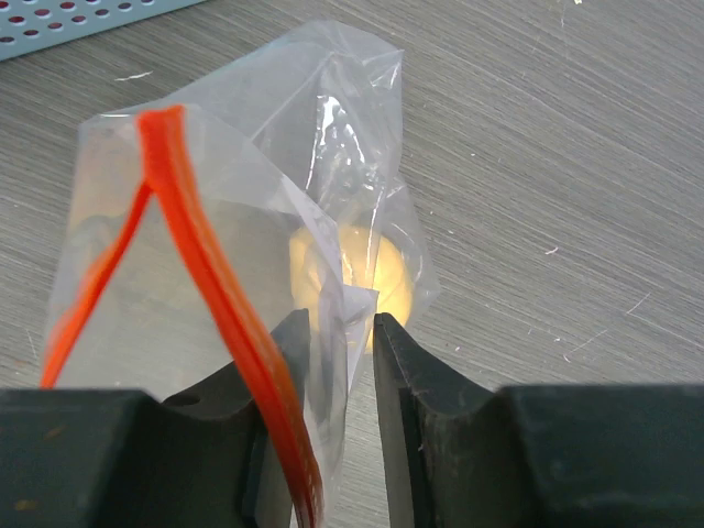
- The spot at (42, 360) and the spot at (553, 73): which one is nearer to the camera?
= spot at (42, 360)
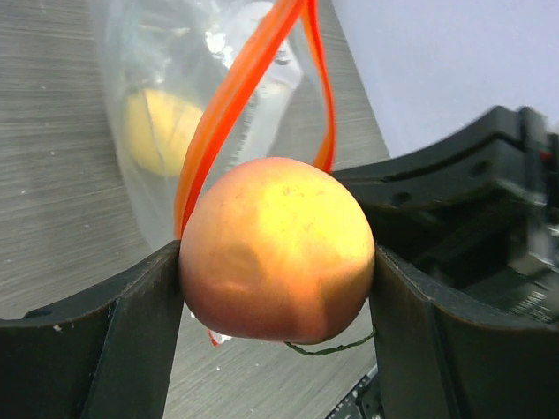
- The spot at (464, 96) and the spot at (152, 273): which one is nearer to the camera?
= spot at (152, 273)
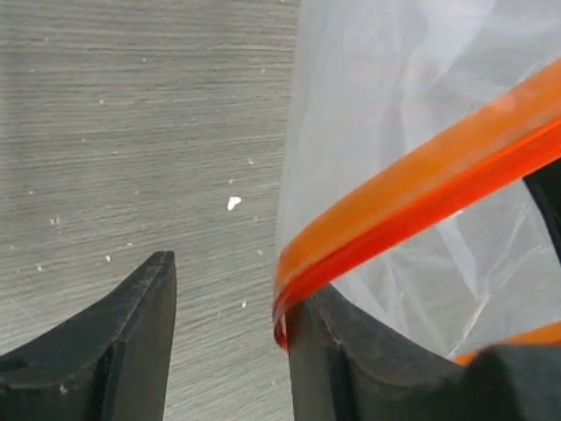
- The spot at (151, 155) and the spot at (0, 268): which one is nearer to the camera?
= spot at (0, 268)
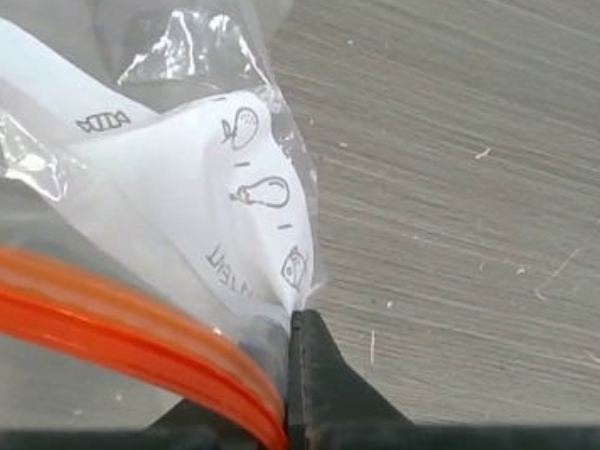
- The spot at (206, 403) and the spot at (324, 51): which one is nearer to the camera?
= spot at (206, 403)
